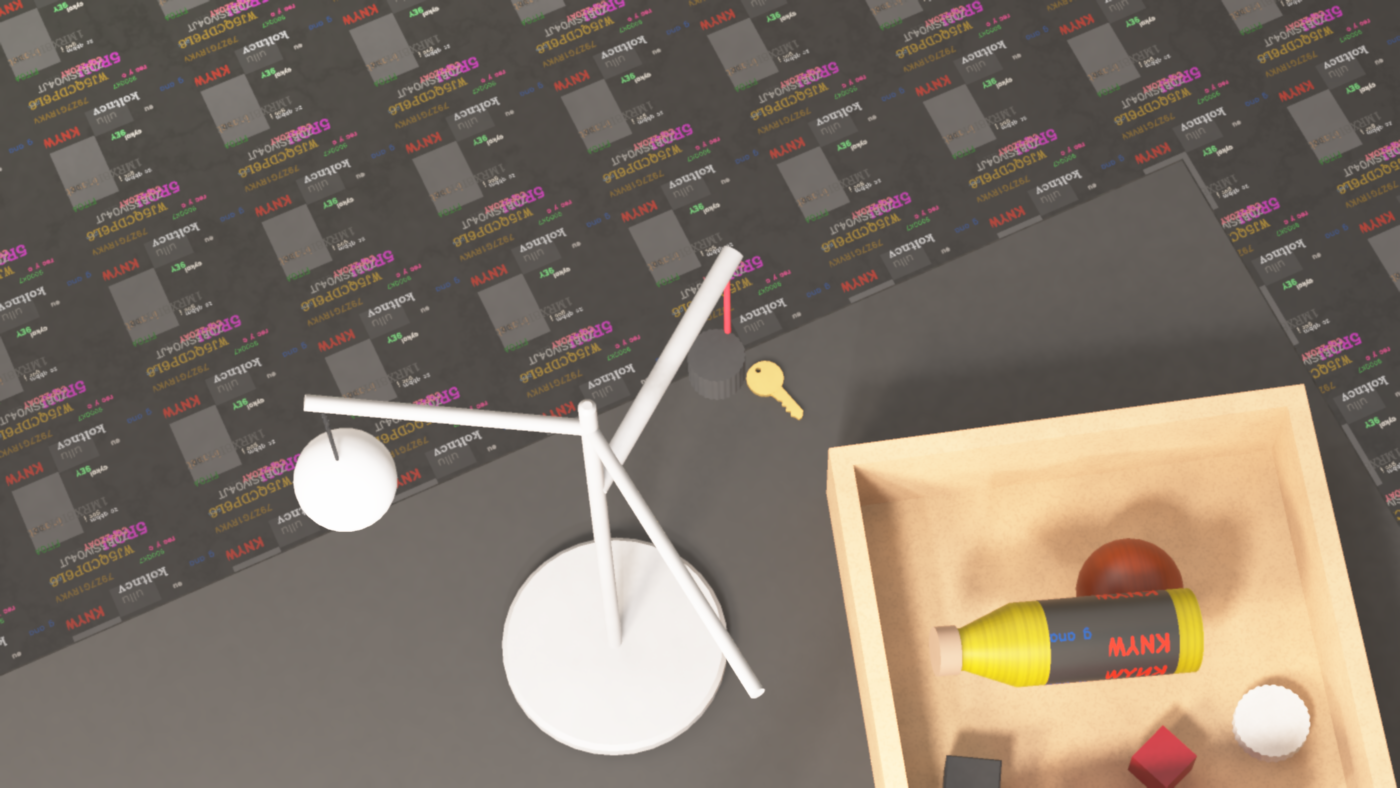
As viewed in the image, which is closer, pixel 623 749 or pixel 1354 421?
pixel 623 749

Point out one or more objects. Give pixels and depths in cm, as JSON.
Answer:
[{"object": "bottle", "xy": [1076, 639], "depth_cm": 202.2}, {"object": "key", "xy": [771, 386], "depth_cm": 220.5}]

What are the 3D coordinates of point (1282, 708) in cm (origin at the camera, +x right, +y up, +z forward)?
(36.0, -19.4, 210.1)

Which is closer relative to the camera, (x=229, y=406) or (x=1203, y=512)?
(x=1203, y=512)

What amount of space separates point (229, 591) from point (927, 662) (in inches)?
17.50

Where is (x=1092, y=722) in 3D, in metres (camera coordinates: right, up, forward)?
(0.244, -0.204, 2.112)

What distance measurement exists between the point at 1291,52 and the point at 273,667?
1488 mm

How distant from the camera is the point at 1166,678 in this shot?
83.55 inches

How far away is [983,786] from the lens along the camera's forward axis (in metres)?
2.06

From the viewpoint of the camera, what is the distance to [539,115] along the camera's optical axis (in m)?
3.25

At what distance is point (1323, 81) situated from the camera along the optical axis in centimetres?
325.0

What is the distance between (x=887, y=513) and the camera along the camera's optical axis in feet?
7.12

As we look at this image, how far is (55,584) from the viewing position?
120.73 inches

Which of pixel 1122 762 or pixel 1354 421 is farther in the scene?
pixel 1354 421

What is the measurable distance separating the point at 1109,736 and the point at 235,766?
54.3 centimetres

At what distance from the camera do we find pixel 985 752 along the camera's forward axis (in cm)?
210.5

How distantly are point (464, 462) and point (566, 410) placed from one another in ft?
0.35

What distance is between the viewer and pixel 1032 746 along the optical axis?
6.910ft
